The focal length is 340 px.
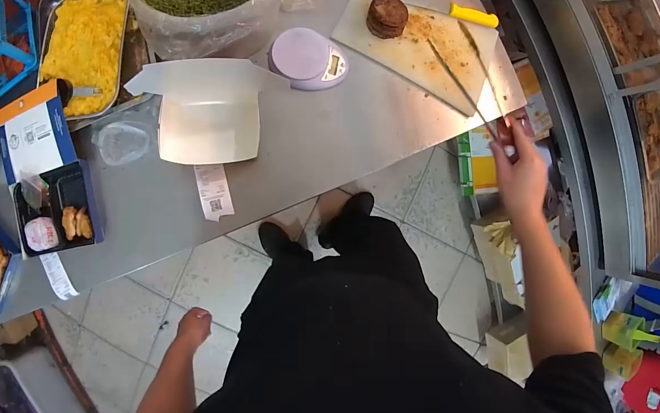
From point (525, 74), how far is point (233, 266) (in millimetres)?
1653

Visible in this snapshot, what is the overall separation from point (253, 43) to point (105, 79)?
307mm

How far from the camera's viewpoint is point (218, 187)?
61.4 cm

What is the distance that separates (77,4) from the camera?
47.5cm

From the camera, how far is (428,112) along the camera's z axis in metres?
0.682

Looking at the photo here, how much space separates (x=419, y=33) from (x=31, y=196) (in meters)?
0.918

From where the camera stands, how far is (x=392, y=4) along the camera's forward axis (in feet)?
1.963

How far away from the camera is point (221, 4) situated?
1.467 feet

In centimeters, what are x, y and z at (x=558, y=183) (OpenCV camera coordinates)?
(117.1, -9.9, 146.4)

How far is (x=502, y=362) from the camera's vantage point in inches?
52.34

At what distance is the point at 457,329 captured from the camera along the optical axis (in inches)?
67.85

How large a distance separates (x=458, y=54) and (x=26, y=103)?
3.080ft

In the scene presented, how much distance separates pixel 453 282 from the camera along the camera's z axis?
1.710m

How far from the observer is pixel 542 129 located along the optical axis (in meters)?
1.439

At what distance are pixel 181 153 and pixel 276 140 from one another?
179 millimetres

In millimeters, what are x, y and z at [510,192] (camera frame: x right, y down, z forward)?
(275, -19, 470)

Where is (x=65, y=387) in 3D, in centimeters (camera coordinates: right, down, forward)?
(-140.7, 102.8, 125.5)
